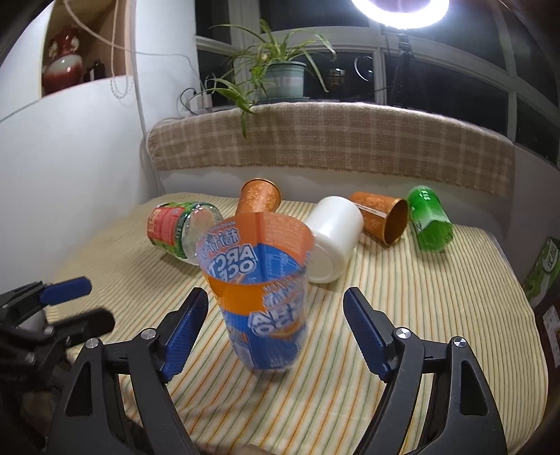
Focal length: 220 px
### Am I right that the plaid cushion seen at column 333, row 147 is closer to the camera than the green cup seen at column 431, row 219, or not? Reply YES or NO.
NO.

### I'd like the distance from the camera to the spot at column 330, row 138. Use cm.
36.5 centimeters.

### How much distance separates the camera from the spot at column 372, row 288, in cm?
22.8 centimeters.

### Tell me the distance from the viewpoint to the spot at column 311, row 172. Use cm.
42.1 centimeters.

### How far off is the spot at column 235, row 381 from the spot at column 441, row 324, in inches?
8.5 inches.

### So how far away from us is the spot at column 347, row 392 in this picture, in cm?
13.5 centimeters.

